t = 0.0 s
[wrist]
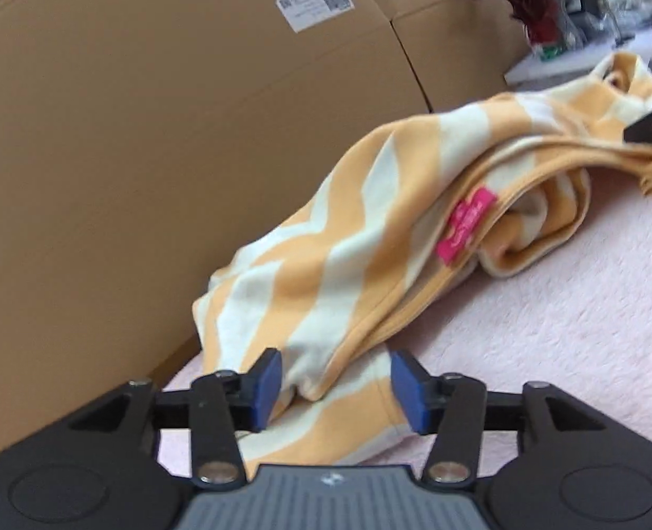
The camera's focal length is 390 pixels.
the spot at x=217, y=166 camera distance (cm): 31.4
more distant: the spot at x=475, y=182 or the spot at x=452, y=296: spot at x=452, y=296
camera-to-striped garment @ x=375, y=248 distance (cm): 17.2
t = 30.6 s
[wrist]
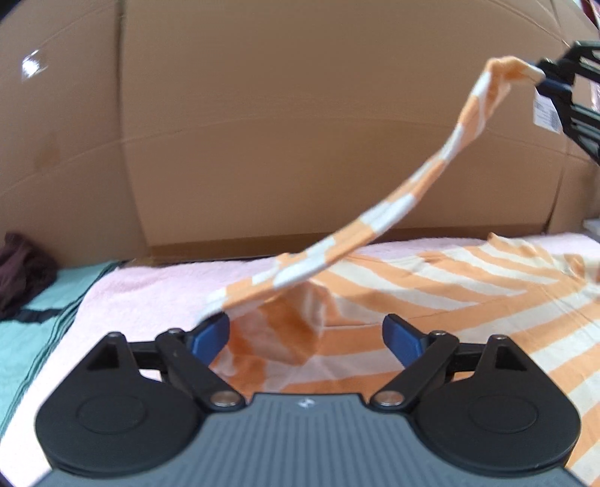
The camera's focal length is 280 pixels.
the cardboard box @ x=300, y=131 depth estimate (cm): 28.5
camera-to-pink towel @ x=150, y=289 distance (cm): 27.1
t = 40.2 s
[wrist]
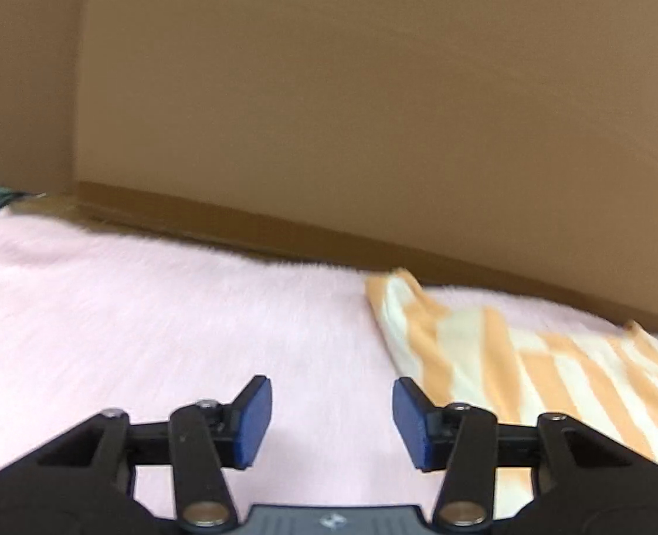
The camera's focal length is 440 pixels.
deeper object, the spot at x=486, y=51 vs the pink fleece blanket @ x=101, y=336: spot at x=486, y=51
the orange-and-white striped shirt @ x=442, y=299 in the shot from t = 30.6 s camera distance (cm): 22.7
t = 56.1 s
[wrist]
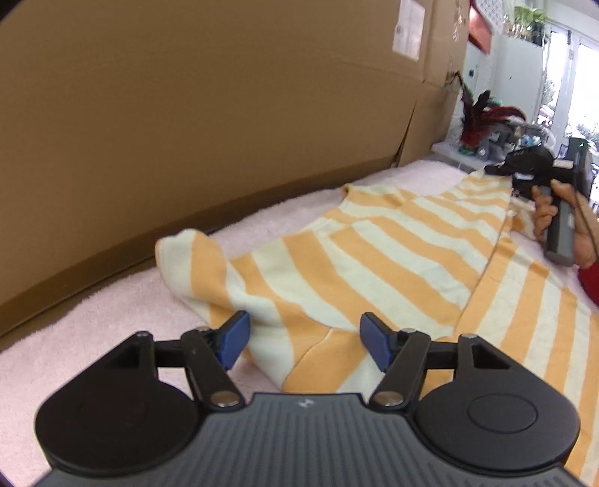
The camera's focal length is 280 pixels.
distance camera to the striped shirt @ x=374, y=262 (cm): 22.2
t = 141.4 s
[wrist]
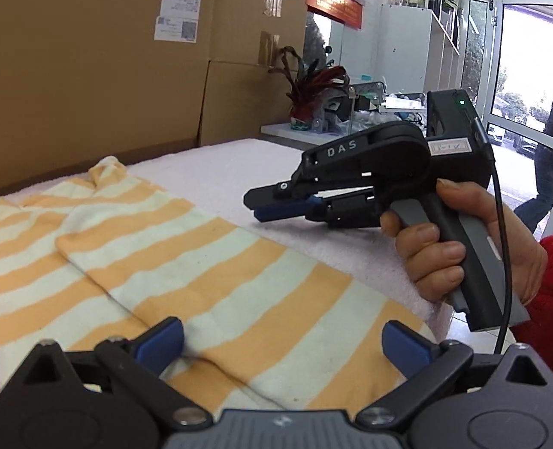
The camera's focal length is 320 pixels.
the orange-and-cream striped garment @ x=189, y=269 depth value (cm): 19.5
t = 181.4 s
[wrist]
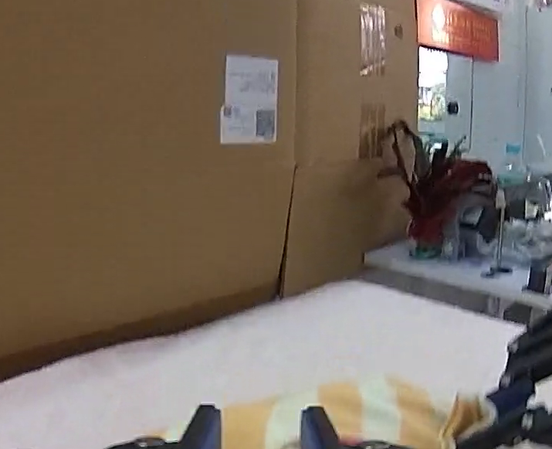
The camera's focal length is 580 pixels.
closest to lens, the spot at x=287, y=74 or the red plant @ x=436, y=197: spot at x=287, y=74
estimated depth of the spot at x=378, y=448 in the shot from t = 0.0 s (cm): 13.9
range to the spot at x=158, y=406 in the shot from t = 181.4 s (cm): 40.9
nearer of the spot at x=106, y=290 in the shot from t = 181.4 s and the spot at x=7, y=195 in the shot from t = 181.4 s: spot at x=7, y=195 in the shot from t = 181.4 s
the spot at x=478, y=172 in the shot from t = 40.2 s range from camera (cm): 28.2
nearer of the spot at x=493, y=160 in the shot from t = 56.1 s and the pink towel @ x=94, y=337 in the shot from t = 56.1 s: pink towel @ x=94, y=337 in the shot from t = 56.1 s
